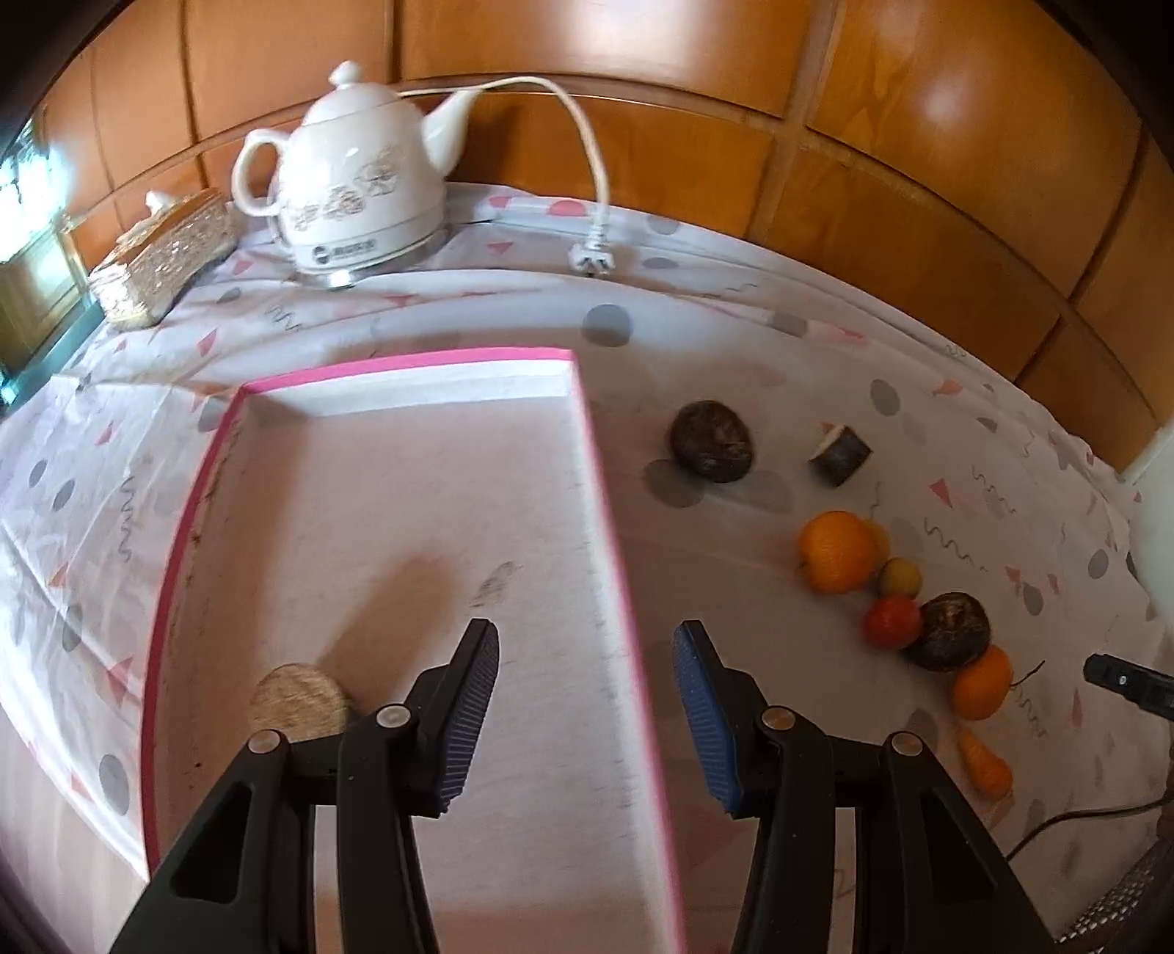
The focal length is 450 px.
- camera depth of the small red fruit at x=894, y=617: 16.5 cm.
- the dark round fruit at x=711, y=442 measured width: 4.3 cm.
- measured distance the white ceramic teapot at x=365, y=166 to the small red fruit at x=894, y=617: 42.5 cm.
